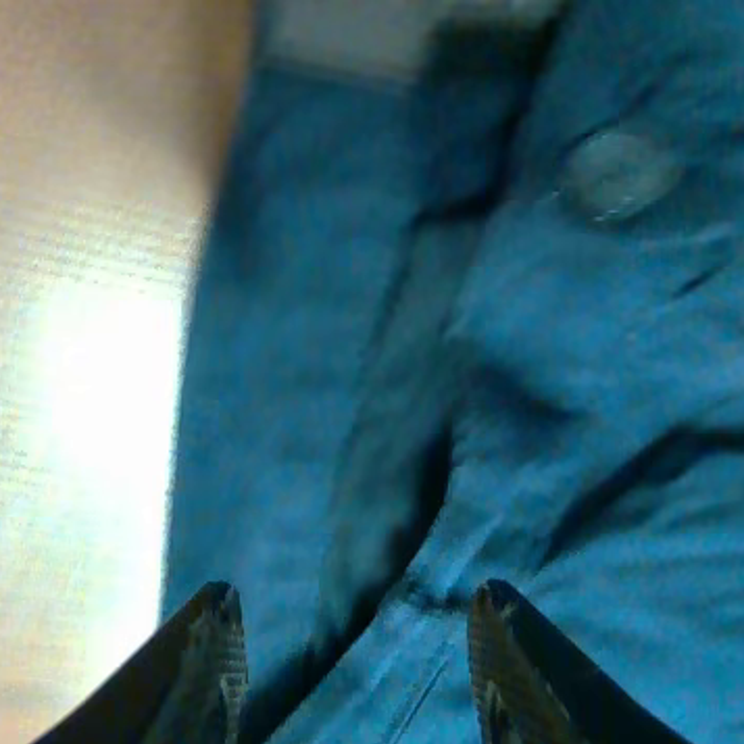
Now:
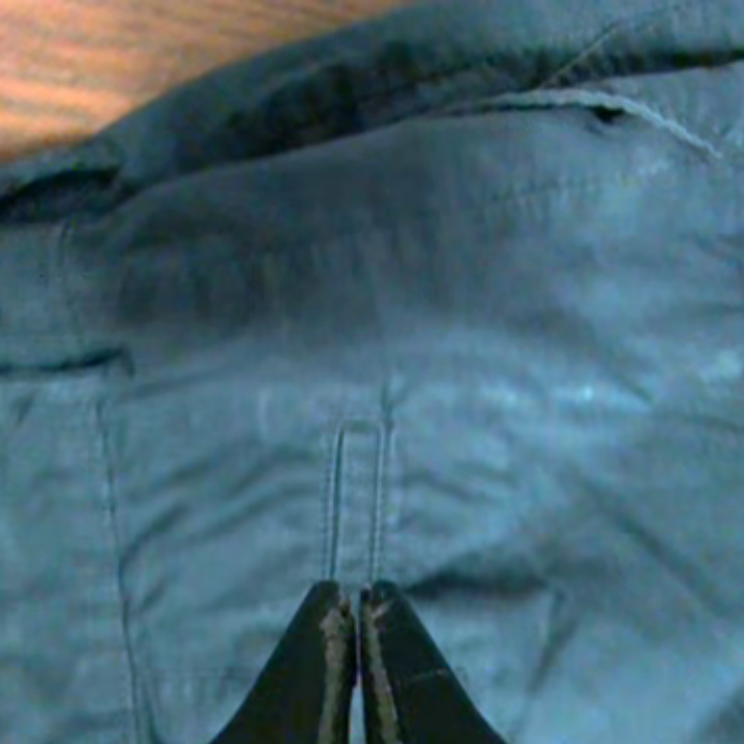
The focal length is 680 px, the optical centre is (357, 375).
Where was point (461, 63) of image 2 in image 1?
out of view
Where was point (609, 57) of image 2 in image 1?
out of view
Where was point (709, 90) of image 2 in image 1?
out of view
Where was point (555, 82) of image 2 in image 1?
out of view
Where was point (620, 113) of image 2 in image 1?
out of view
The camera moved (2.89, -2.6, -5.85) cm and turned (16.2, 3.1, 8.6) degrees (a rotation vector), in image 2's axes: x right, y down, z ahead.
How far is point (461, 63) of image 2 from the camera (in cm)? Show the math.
Same point in image 1: out of view, so can't triangulate
Estimated depth ≈ 20.7 cm
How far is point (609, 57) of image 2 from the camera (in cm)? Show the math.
Same point in image 1: out of view, so can't triangulate
Estimated depth ≈ 21.6 cm
